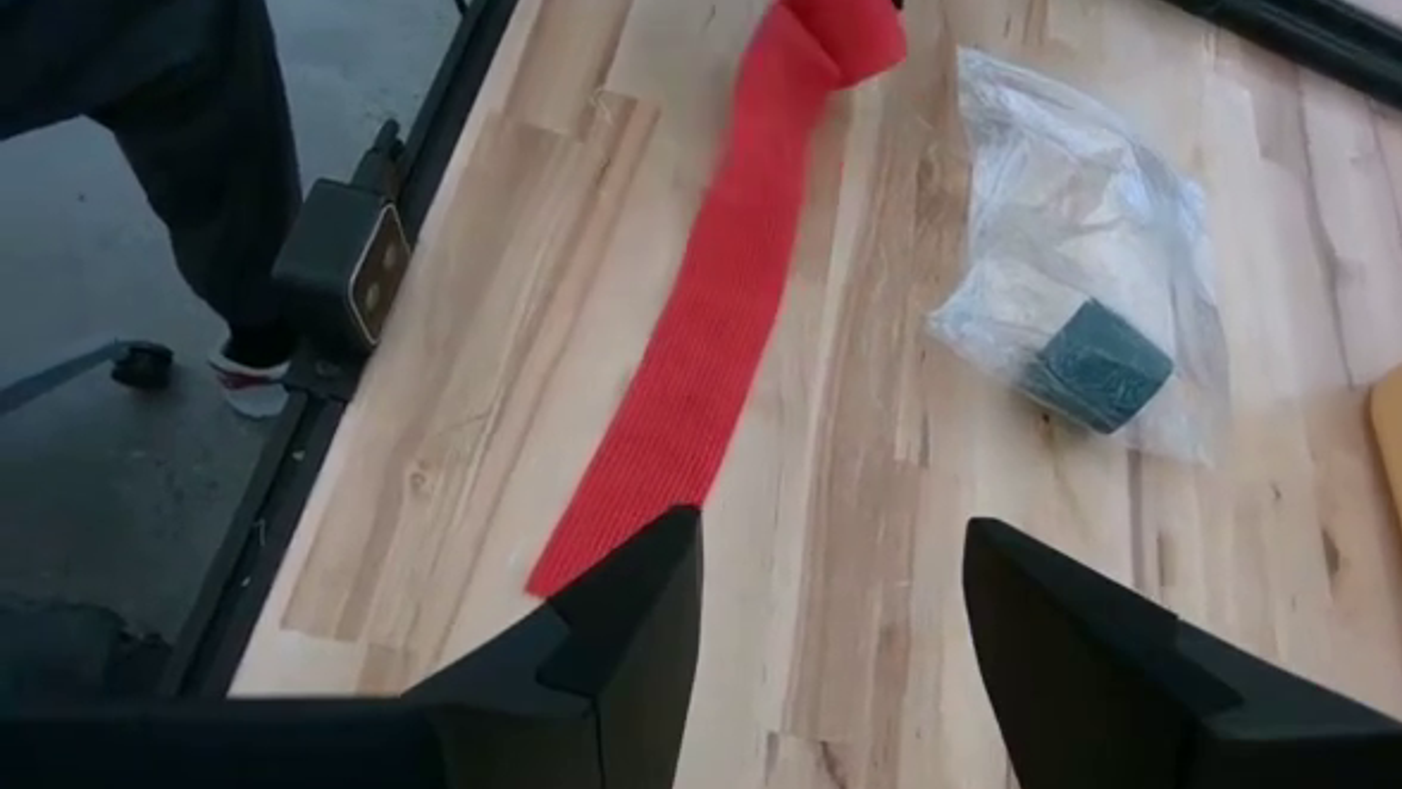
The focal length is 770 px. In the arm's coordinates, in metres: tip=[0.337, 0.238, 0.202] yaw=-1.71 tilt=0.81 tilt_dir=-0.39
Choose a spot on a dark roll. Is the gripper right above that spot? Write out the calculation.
Dark roll: at (1095, 356)
Spot straight below the gripper: (659, 676)
Error right in the image ≈ 0.192 m
Error up in the image ≈ 0.144 m
Image right, in the arm's axes = (cos(yaw), sin(yaw)) = (cos(-1.71), sin(-1.71)) = (-0.139, -0.990)
Image up, in the arm's axes = (-sin(yaw), cos(yaw)) = (0.990, -0.139)
Move = error right × image right + error up × image up = 0.192 × (-0.139, -0.990) + 0.144 × (0.990, -0.139) = (0.116, -0.210) m
New position = tip + move = (0.337, 0.238) + (0.116, -0.210) = (0.453, 0.028) m
Distance to move = √(0.116² + (-0.210)²) = 0.240 m
Lined up (within 0.02 m)? 0.240 ≥ 0.02, so no
